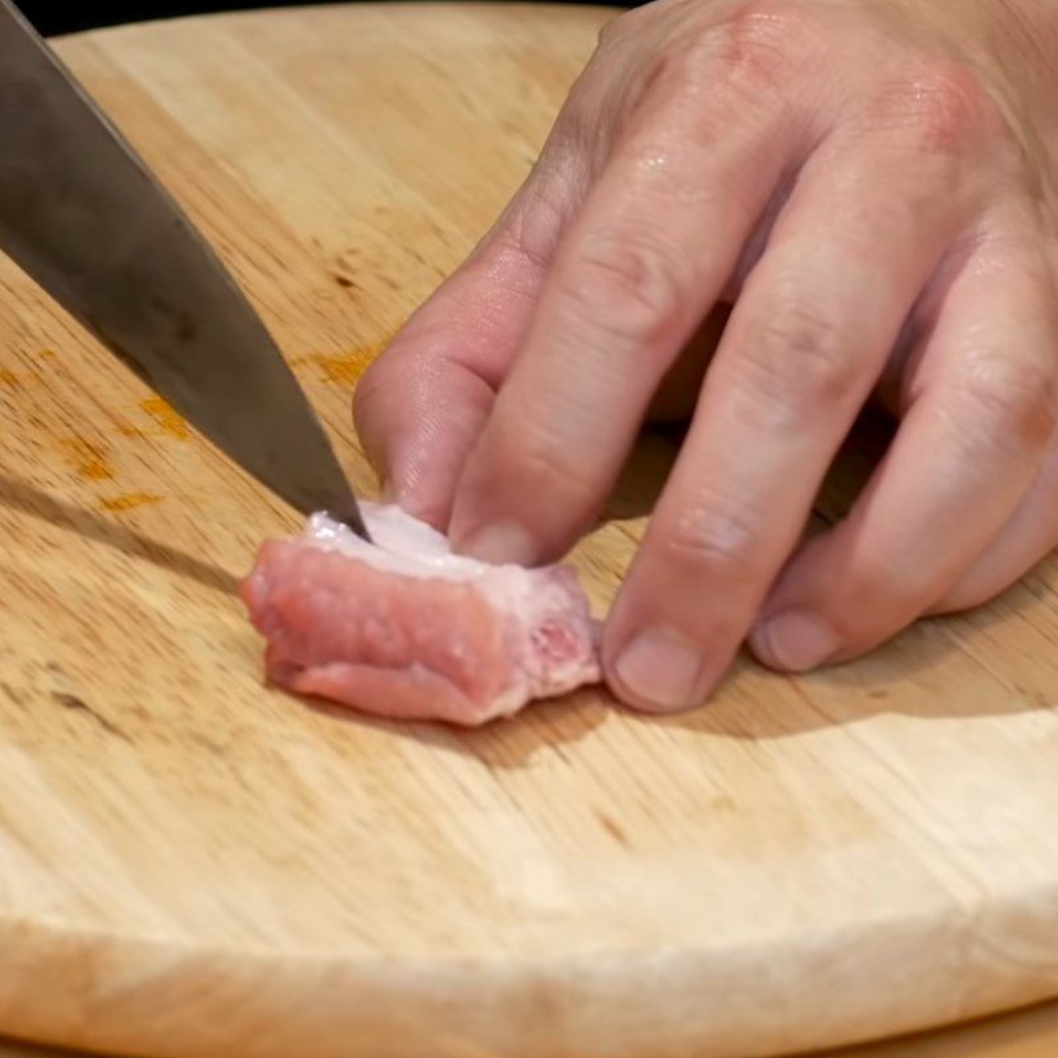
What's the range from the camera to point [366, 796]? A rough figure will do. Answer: Roughly 43cm from the viewpoint.
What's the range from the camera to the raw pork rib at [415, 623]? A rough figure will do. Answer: Roughly 44cm from the viewpoint.
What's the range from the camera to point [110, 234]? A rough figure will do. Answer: Roughly 46cm from the viewpoint.
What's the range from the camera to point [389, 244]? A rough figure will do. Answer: Roughly 57cm from the viewpoint.
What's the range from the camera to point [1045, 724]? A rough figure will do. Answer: Roughly 46cm from the viewpoint.
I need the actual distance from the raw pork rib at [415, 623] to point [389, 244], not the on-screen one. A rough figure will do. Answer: I get 14cm.
